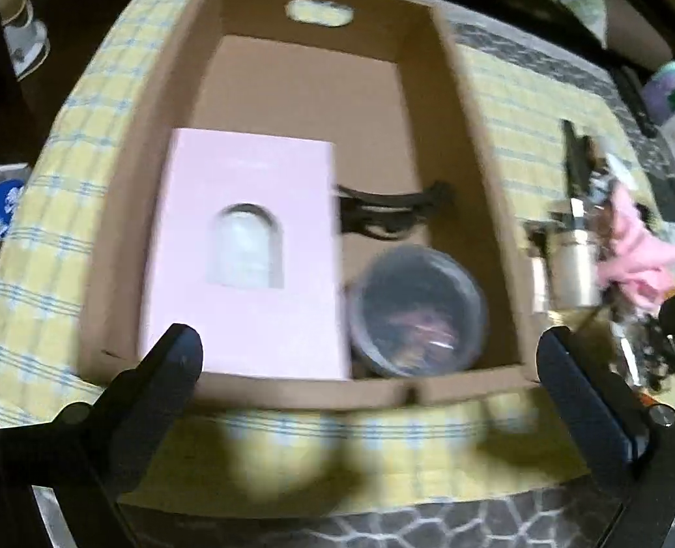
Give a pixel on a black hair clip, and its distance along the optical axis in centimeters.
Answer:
(392,207), 29.5 centimeters

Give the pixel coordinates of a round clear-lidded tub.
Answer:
(415, 311)

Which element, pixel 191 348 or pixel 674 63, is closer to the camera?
pixel 191 348

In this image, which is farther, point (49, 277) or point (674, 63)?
point (674, 63)

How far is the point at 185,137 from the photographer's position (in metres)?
0.25

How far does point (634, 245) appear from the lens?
0.29m

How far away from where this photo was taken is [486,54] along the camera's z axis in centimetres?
47.3

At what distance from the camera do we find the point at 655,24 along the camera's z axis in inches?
40.06

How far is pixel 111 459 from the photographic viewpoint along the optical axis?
65 millimetres

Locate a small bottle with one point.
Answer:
[568,262]

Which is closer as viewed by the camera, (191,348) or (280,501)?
(191,348)

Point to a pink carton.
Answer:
(242, 249)

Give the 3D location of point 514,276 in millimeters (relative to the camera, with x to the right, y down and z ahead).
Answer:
(102, 4, 218)

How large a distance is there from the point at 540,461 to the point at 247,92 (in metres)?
0.40

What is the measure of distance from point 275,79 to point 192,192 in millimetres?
175

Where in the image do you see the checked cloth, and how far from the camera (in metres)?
(47, 249), 0.235 metres

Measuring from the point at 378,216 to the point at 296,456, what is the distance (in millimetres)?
181

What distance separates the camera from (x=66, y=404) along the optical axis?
8.07 inches

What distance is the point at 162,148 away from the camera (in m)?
0.23

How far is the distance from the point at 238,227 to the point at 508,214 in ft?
0.56

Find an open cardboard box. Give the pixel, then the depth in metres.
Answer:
[457, 80], 0.280 metres

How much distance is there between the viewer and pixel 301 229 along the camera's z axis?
0.25 metres

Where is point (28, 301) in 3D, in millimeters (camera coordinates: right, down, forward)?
(-215, 29, 219)
